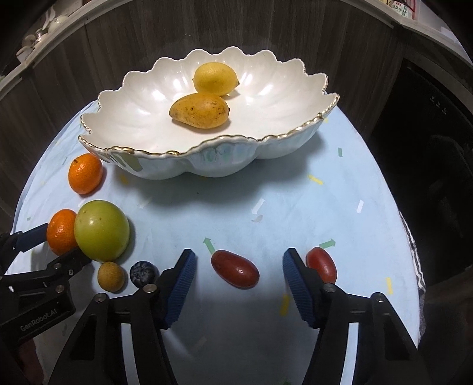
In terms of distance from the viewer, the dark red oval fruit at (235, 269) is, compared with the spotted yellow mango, closer.
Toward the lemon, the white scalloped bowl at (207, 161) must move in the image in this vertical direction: up.
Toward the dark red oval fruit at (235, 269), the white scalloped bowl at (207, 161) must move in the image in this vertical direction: down.
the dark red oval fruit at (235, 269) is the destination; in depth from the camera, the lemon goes closer
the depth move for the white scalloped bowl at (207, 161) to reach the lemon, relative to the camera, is farther
